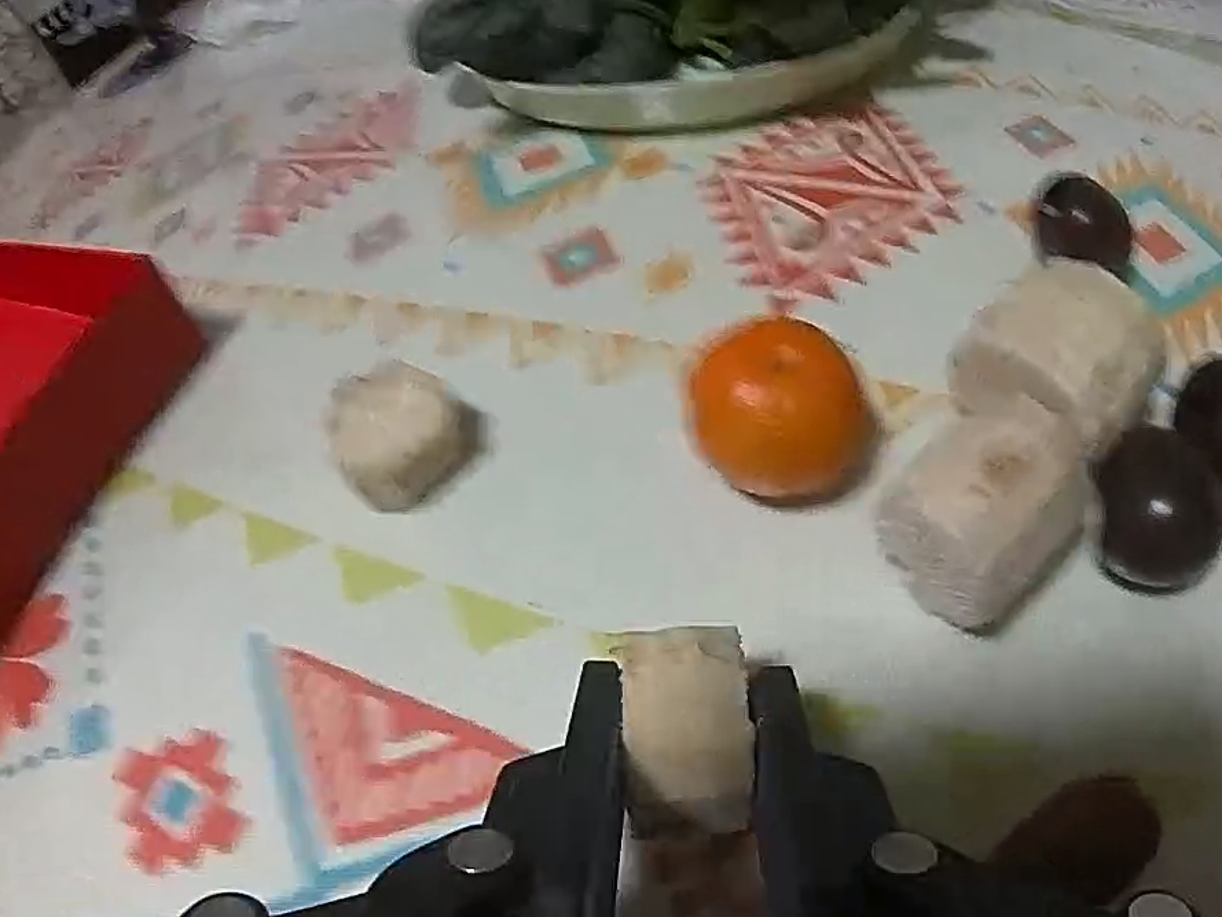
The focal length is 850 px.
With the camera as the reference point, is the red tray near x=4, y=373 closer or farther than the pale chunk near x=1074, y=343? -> Farther.
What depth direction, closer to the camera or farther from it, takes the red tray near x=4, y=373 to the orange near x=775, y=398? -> Closer.
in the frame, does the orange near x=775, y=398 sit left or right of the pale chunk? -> Left.
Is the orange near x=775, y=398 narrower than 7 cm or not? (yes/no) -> Yes.
